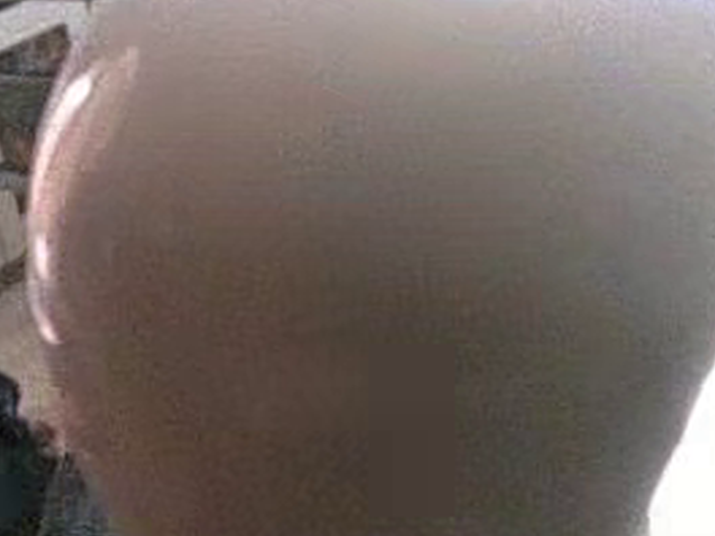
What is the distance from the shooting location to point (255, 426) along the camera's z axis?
61 millimetres

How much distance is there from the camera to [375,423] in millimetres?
60

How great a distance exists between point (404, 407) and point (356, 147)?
0.014m

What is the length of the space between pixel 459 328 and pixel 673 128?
0.015 m

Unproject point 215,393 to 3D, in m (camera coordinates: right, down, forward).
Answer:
(-0.008, 0.007, 0.061)

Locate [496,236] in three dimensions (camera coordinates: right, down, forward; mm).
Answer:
(7, -1, 58)

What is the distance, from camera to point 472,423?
0.201ft

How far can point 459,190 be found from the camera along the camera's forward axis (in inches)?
2.28

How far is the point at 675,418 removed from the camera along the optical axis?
6.8 cm

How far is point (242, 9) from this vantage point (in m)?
0.059

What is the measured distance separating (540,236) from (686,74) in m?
0.012

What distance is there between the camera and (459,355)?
60 mm

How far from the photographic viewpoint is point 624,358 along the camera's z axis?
63 mm

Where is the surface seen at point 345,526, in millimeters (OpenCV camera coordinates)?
(-1, 15, 63)

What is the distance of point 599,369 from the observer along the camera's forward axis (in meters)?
0.062
